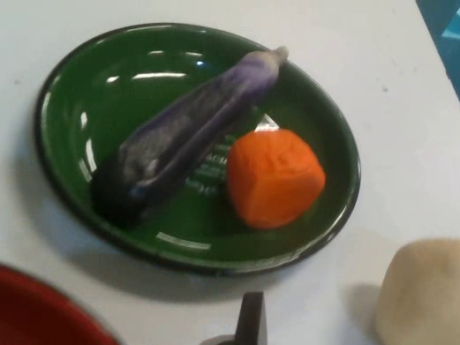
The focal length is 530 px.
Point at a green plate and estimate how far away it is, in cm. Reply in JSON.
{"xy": [130, 71], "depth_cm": 40.9}
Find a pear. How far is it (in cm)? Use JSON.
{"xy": [438, 303], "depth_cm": 30.1}
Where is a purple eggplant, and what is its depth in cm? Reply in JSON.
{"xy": [152, 163], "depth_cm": 33.5}
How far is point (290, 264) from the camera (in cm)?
33.2
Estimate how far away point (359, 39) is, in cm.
56.3
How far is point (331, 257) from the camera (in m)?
0.38
